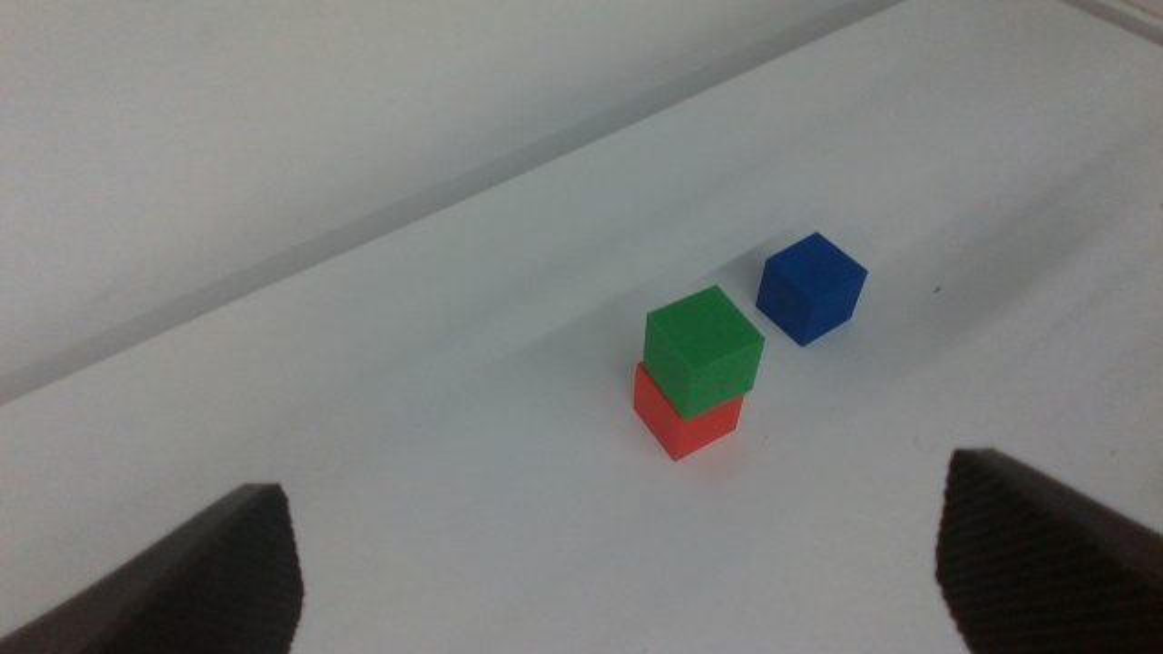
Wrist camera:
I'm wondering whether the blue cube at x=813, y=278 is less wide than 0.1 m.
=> yes
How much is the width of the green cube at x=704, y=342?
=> 0.069 m
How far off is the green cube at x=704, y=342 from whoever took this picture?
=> 0.459 m
